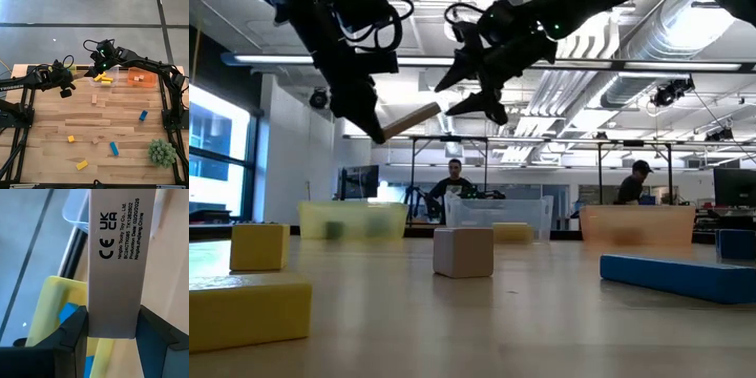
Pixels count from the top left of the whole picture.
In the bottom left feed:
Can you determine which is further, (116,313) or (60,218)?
(60,218)

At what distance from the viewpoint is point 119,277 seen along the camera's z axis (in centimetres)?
8.4

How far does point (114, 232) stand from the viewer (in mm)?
77

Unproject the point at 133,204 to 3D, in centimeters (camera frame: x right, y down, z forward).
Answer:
(1.7, -3.5, 7.4)

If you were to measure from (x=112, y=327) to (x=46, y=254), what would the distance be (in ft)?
5.278

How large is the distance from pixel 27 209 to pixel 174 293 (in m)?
2.095

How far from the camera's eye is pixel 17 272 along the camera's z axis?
1757mm

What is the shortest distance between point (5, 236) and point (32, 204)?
503 millimetres

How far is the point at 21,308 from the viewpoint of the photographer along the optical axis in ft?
5.259

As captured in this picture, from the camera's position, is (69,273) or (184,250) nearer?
(184,250)

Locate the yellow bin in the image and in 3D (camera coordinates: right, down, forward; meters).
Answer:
(52, 309), at (-0.076, 0.048, 0.308)

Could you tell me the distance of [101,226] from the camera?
7.7 centimetres

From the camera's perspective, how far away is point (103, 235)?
78 mm

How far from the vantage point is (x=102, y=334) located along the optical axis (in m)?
0.094

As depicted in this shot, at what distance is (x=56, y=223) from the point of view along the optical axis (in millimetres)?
1636

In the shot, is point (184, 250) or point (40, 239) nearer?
point (184, 250)

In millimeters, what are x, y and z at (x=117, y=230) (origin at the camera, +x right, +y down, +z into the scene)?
(11, -24, 77)

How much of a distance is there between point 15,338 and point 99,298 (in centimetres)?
171.5
